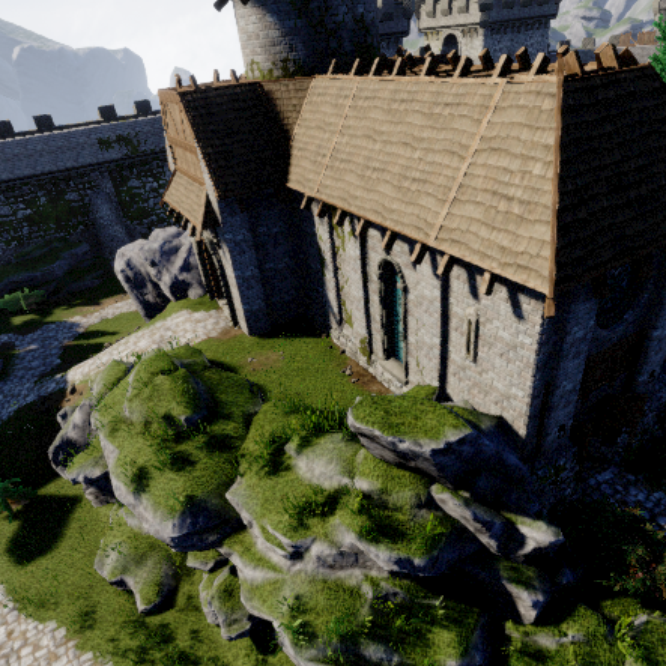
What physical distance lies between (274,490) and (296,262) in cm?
1068

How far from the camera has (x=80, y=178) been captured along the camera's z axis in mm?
40508

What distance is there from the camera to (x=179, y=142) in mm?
19274

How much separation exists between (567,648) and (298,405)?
9746 millimetres

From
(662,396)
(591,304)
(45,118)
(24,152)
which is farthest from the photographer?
(45,118)

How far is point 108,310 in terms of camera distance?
34275mm

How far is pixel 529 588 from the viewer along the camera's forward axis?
10.4 meters

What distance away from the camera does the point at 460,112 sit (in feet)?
38.2

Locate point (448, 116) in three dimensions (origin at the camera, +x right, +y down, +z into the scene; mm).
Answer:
(2853, -5270, 11982)

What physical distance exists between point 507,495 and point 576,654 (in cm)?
361

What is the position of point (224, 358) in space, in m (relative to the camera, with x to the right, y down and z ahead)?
(-4.28, 1.06, 19.30)

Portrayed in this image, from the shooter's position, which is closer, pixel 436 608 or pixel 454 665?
pixel 454 665

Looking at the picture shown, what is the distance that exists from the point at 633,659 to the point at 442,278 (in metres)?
9.49

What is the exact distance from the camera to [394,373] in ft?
53.3

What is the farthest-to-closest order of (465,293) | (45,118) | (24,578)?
(45,118), (24,578), (465,293)

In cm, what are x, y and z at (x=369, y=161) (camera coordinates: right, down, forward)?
(107, -494, 1421)

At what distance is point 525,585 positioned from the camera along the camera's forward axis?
1037 cm

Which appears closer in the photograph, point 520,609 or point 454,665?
point 454,665

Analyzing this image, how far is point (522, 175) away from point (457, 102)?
10.1 feet

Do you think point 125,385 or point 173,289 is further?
point 173,289

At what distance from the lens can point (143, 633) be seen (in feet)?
46.3

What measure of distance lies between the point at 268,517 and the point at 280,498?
1.81 feet

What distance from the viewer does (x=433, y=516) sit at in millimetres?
10771
